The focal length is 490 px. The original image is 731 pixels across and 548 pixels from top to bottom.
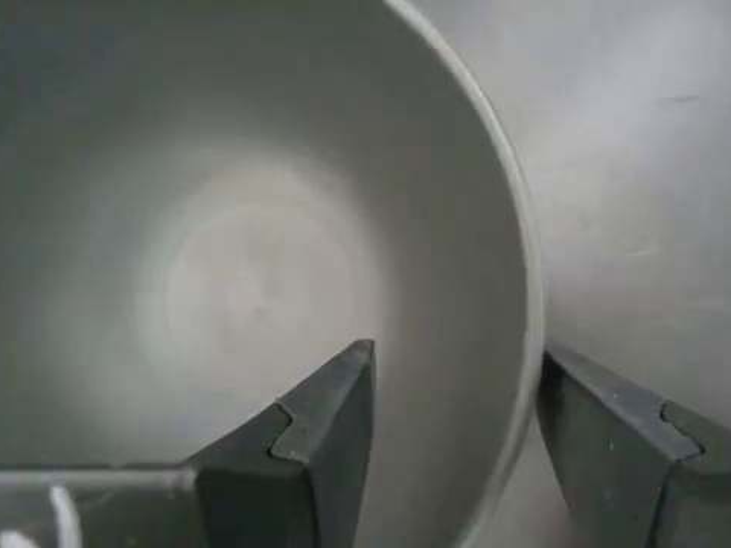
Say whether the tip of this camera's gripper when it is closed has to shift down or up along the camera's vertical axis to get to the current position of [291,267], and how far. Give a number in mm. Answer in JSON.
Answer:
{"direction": "up", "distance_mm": 22}

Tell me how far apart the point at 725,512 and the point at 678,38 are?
168mm

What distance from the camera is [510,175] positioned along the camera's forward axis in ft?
0.301

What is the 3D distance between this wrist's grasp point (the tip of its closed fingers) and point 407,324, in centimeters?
3.4

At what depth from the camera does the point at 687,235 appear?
15.5 cm

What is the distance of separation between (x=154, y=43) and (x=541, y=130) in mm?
119

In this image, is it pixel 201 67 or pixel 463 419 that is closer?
pixel 463 419

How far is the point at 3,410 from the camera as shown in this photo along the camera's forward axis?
0.462 feet

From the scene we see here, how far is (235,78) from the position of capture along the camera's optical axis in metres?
0.138

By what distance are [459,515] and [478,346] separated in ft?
0.115

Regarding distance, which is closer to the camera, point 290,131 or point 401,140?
point 401,140

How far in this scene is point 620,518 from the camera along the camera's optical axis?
0.221 ft

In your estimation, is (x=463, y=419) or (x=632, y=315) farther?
(x=632, y=315)

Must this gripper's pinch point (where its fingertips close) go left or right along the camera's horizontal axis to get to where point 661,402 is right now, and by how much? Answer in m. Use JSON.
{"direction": "right", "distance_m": 0.024}

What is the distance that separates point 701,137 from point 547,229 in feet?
0.197

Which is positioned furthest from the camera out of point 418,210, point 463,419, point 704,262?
point 704,262

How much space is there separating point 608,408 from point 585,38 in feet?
0.469

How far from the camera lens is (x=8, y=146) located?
134 millimetres

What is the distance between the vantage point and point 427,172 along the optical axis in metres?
0.120

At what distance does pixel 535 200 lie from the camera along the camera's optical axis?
0.536ft

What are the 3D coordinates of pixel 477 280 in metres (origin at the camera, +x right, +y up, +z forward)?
(0.026, -0.002, 0.111)

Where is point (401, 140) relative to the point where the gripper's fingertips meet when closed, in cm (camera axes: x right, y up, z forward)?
(-1.1, 5.3, 1.5)

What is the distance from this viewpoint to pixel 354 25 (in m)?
0.107

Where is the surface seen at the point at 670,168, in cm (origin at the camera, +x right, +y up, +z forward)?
(10.3, 3.6, 15.6)

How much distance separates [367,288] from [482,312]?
52mm

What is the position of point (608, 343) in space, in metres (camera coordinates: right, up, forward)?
(0.081, -0.023, 0.157)

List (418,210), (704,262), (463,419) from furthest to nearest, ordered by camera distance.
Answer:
(704,262) → (418,210) → (463,419)
